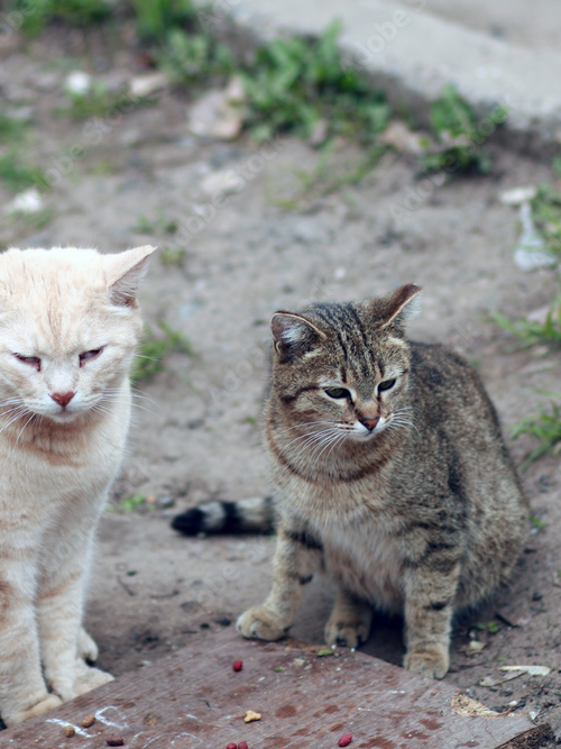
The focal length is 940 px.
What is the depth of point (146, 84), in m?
7.402
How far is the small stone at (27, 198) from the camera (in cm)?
648.0
